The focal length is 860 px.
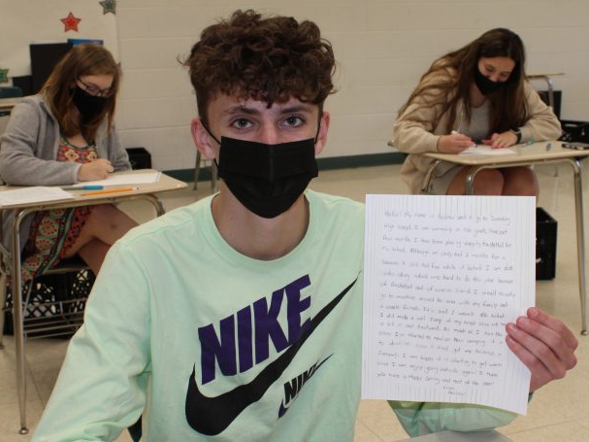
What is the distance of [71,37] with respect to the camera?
6.34m

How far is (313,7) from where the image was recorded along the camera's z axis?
23.2 ft

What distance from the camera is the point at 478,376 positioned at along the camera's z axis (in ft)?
3.40

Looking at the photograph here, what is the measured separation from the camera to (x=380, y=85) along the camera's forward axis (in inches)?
292

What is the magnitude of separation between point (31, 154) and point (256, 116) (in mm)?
2205

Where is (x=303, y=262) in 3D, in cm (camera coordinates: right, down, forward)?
(1, 6, 125)

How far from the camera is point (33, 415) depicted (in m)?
2.98

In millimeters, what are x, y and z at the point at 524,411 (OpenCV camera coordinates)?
(277, 229, 1039)

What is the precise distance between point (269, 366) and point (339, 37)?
6.24 metres

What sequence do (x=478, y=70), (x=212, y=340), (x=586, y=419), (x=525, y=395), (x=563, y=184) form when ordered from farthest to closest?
(x=563, y=184) → (x=478, y=70) → (x=586, y=419) → (x=212, y=340) → (x=525, y=395)

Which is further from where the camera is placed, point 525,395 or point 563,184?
point 563,184

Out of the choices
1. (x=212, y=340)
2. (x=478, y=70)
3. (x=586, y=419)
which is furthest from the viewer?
(x=478, y=70)

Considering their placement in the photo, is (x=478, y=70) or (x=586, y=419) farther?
(x=478, y=70)

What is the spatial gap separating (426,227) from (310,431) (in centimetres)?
43

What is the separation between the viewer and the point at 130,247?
3.96 feet

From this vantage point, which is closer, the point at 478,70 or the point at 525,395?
the point at 525,395

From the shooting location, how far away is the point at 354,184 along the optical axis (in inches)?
264

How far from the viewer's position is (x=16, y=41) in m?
6.19

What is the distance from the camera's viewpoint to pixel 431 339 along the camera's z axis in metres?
1.04

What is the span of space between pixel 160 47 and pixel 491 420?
5888 mm

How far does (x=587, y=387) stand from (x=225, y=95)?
236 centimetres

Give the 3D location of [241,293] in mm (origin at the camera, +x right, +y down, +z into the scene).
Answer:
(-75, 102, 1215)

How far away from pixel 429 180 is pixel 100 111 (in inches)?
56.1
